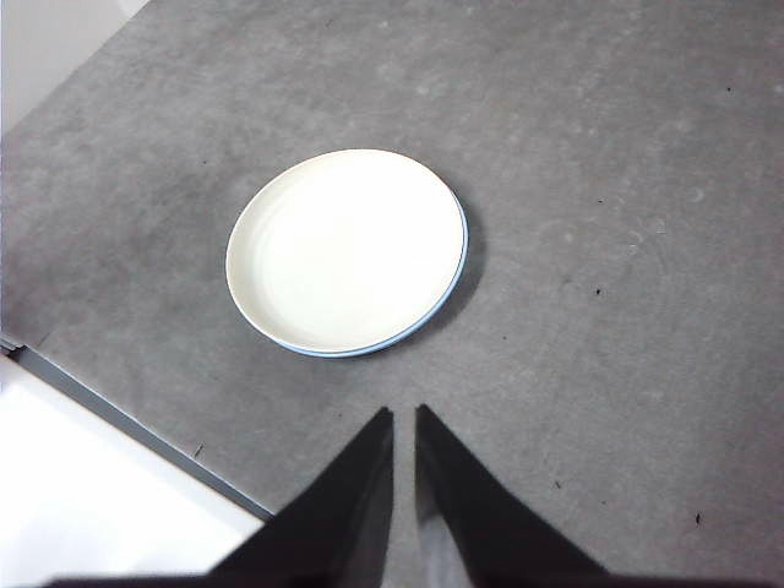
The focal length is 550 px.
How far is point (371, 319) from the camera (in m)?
0.44
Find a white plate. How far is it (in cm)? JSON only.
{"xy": [349, 245], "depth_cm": 48.7}
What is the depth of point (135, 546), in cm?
40.0
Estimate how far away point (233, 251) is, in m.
0.48
